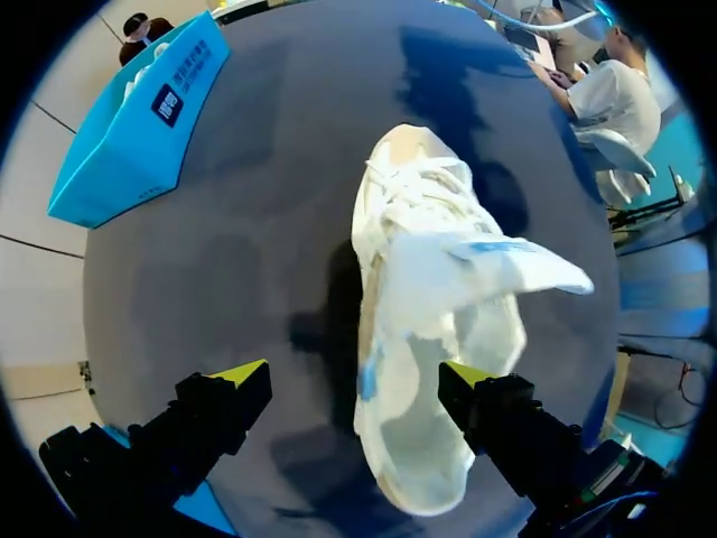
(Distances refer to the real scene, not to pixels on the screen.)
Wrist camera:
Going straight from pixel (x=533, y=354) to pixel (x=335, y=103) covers 14.7 inches.
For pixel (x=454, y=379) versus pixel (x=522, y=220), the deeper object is pixel (x=522, y=220).
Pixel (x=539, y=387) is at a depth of 7.4 inches.
